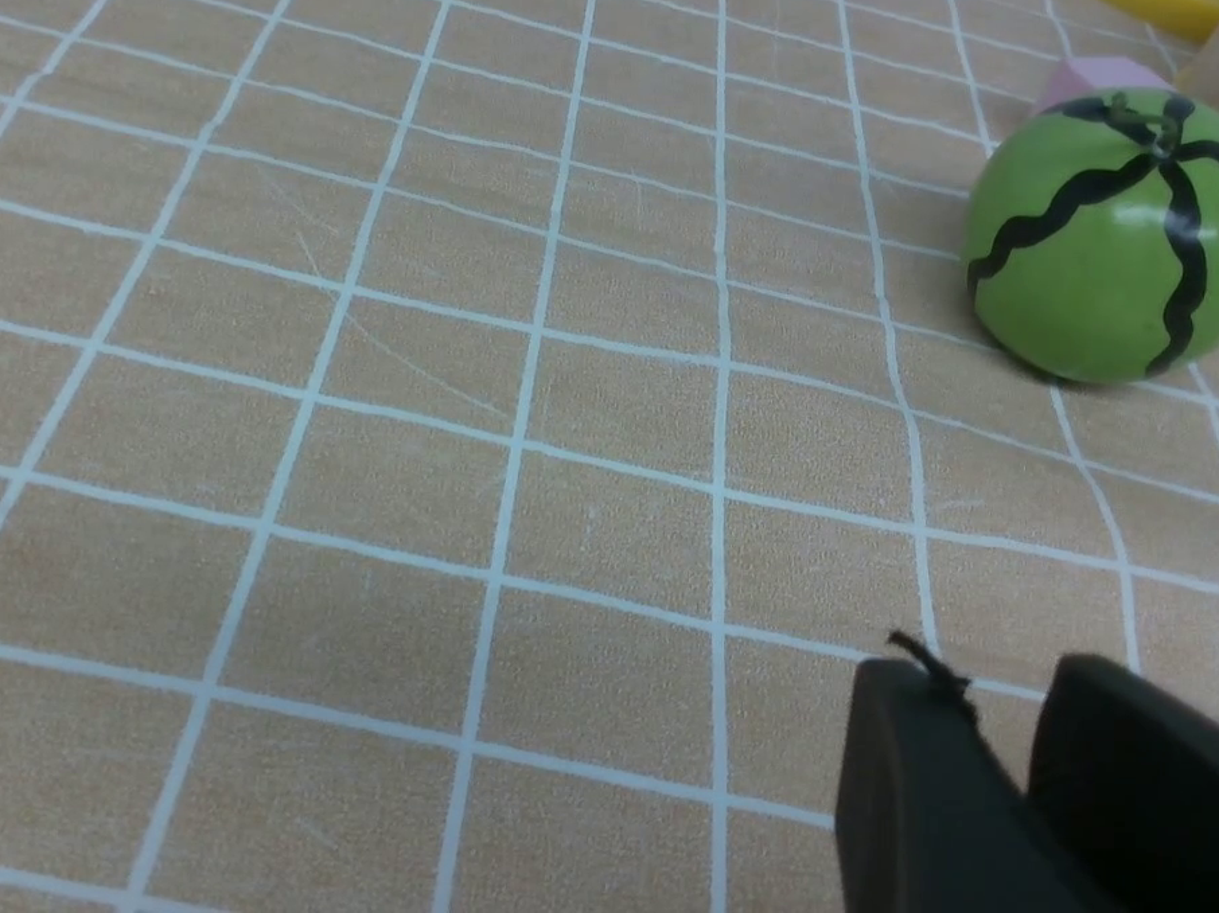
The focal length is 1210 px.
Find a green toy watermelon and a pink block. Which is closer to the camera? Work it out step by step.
Green toy watermelon: pixel (1124, 225), depth ≈ 28.9 cm
Pink block: pixel (1112, 67), depth ≈ 40.4 cm
Compare the depths: 28.9 < 40.4
Closer: green toy watermelon
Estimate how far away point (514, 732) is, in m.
0.22
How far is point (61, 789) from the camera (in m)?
0.20
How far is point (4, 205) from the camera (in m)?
0.29
